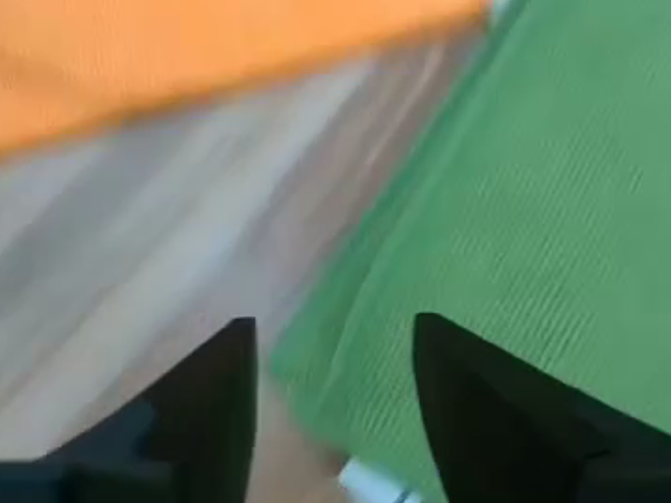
<question>what is distance of the green towel @ (643,215) to the camera
[centimeters]</question>
<answer>18.1</answer>
<question>Which one's nearer, the small white tag @ (379,492) or the point at (519,97)?</question>
<answer>small white tag @ (379,492)</answer>
<question>How much is the distance from the green towel @ (643,215) to the small white tag @ (379,492) (centimeters)?</question>
<answer>10.8</answer>
<question>Distance between the point at (356,308) and the point at (418,291) please
[centimeters]</question>
<answer>1.8</answer>
<question>What's the straight distance from the point at (340,384) over to the point at (81,429) (centimeters)?</question>
<answer>7.6</answer>
